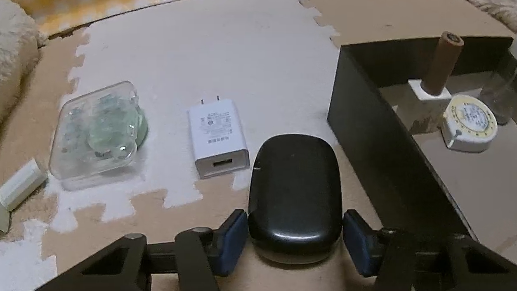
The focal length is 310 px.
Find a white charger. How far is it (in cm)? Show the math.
Location: (217, 135)
Endpoints: (192, 142), (242, 130)
Size in the image = sqrt((242 - 192)**2 + (142 - 130)**2) = 51 px
Real size ~ 3.4 cm
Distance from the camera = focal length * real size / size in the image = 310 * 3.4 / 51 = 20.7 cm
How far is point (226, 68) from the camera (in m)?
0.277
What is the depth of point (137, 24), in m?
0.327
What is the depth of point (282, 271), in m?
0.167
